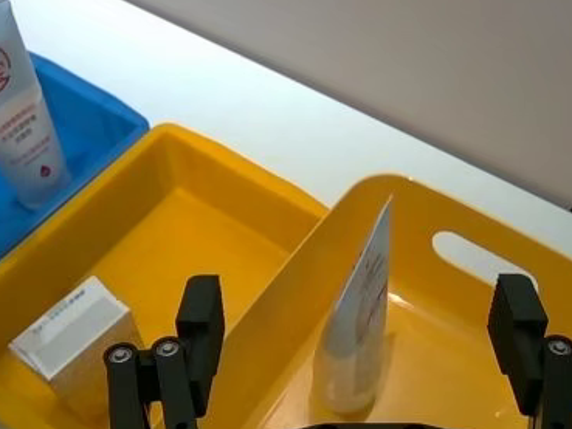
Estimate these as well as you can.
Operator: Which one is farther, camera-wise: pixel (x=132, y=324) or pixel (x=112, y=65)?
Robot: Looks like pixel (x=112, y=65).
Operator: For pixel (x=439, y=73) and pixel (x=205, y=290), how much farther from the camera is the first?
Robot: Looks like 327 mm.
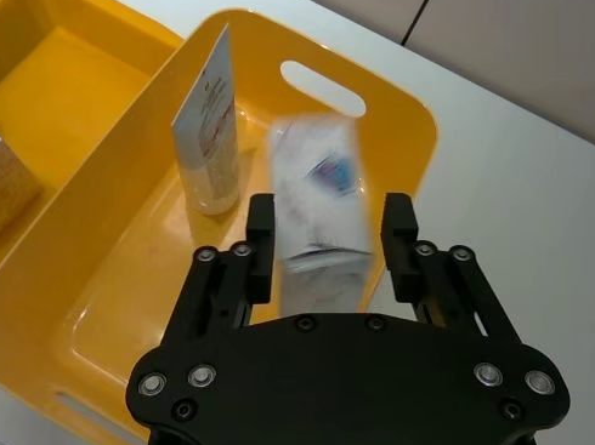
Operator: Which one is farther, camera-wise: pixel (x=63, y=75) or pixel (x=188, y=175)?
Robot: Looks like pixel (x=63, y=75).
